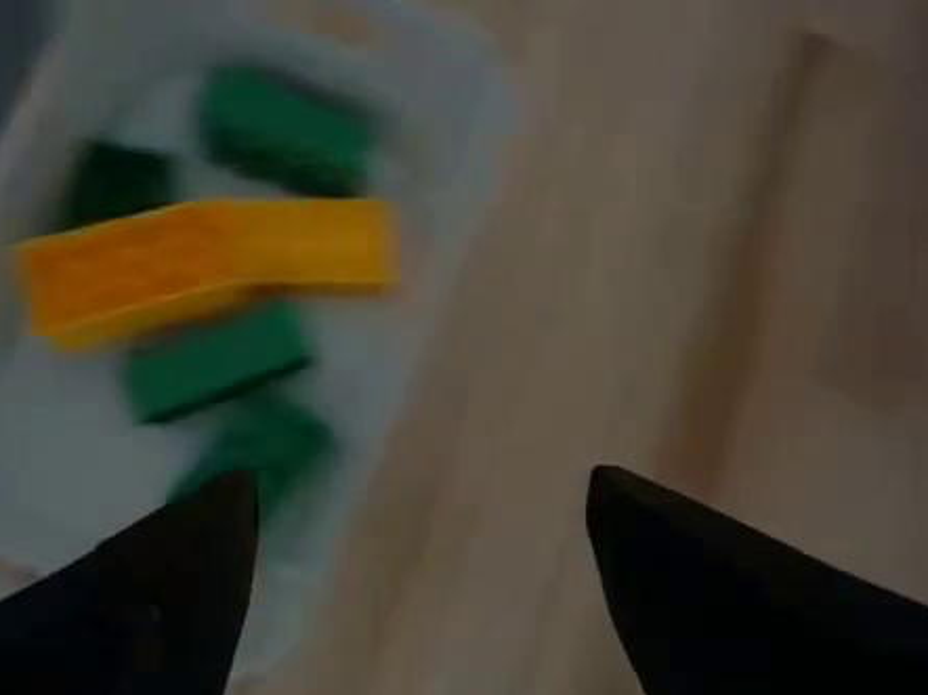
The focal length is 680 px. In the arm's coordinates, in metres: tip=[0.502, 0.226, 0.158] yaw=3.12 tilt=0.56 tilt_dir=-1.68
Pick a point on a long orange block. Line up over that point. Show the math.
Long orange block: at (204, 261)
Going straight down, the gripper lands at: (378, 517)
Offset right in the image ≈ -0.058 m
Offset up in the image ≈ 0.078 m
Image right, in the arm's axes = (cos(yaw), sin(yaw)) = (cos(3.12), sin(3.12)) = (-1.000, 0.022)
Image up, in the arm's axes = (-sin(yaw), cos(yaw)) = (-0.022, -1.000)
Move = offset right × image right + offset up × image up = -0.058 × (-1.000, 0.022) + 0.078 × (-0.022, -1.000) = (0.056, -0.079) m
Goal = tip + move = (0.502, 0.226) + (0.056, -0.079) = (0.558, 0.147) m
Distance to move = √(0.056² + (-0.079)²) = 0.097 m
Lined up before moving (within 0.02 m)? 0.097 ≥ 0.02, so no
